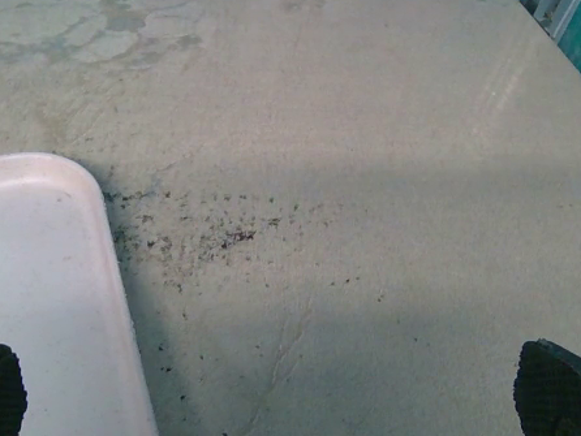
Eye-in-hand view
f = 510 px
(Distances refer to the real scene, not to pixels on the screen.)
direct distance the point at x=199, y=128–the point at x=261, y=286 - 10.0 cm
the point at x=314, y=327 z distance from camera - 19.9 cm
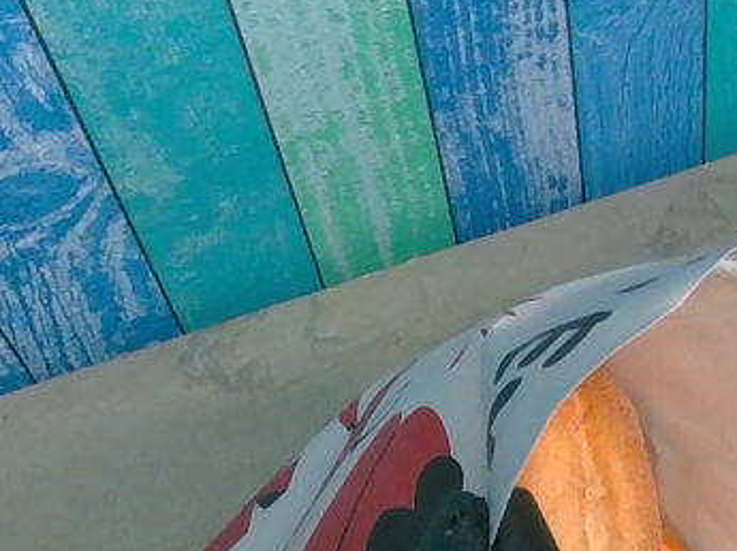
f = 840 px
direct distance the point at x=449, y=114–the point at x=244, y=127 - 12.3 cm
the point at x=449, y=114 z distance from camera - 51.3 cm
